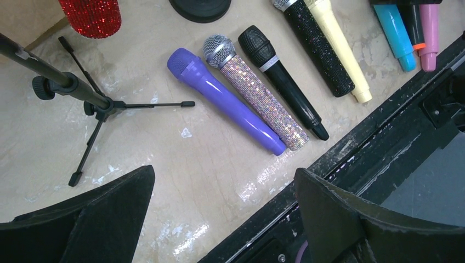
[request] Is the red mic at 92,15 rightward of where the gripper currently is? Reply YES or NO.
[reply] NO
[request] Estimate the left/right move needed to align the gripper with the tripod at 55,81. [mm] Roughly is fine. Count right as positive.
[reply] -140
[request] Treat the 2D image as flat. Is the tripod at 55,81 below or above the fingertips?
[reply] above
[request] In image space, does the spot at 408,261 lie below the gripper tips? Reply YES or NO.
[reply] YES
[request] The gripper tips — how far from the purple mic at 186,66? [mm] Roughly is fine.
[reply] 239
